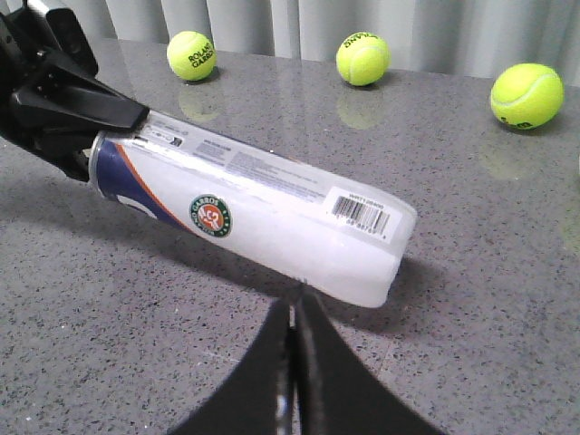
> Estimate the distance from the camera to the point at 52,82. Tell me briefly.
Around 0.299 meters.
> The point at 320,115 closer than the point at 169,283? (Y/N)
N
> Distance, the point at 149,207 to the point at 52,82? Answer in a sentence.
It's about 0.106 meters.
